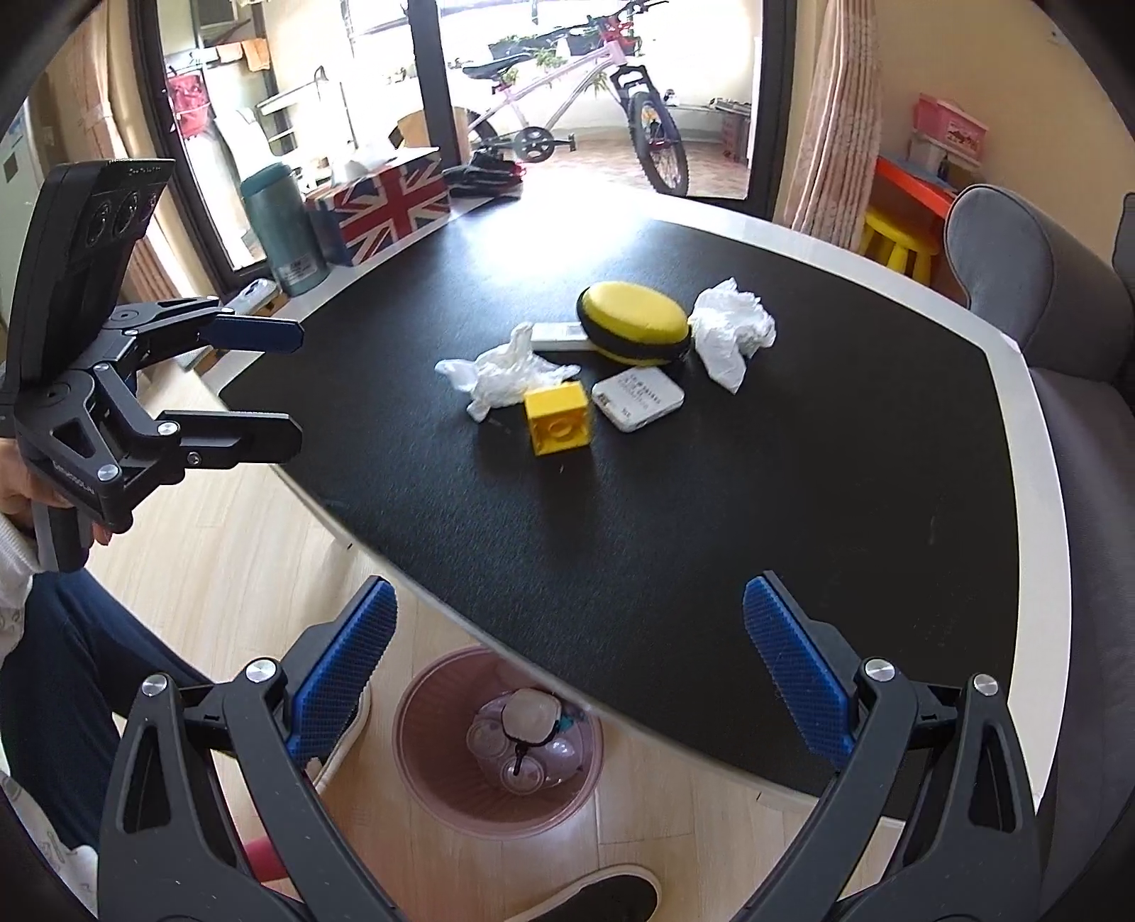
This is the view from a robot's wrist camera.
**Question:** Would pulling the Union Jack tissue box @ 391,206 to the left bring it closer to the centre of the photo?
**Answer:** no

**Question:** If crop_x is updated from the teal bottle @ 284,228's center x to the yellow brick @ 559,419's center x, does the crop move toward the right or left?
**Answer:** right

